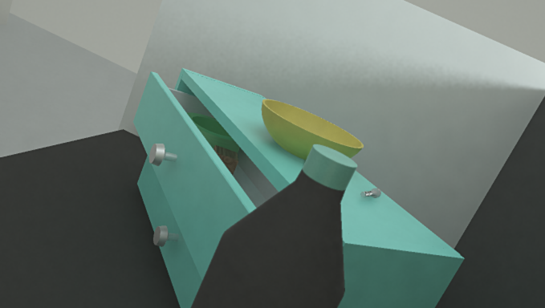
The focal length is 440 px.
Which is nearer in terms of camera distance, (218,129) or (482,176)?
(218,129)

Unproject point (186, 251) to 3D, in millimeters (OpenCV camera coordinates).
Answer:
(-108, 123, 557)

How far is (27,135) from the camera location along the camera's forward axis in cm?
247.3

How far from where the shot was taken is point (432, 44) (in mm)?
883

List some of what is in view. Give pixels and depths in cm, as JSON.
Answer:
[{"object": "bowl", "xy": [301, 137], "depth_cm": 48.5}]

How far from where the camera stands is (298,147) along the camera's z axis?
0.50m

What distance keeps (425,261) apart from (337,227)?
0.18m

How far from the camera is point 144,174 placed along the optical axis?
772 mm

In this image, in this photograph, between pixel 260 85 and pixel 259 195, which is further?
pixel 260 85

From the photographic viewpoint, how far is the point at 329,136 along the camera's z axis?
1.967ft

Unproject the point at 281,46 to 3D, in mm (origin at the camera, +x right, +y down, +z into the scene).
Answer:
(20, -234, 953)

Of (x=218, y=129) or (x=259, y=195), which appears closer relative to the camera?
(x=259, y=195)

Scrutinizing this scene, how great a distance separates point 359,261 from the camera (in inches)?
14.01

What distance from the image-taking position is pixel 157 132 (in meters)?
0.62

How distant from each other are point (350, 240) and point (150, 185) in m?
0.47

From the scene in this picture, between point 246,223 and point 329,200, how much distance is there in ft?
0.18

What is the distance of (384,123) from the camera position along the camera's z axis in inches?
36.77
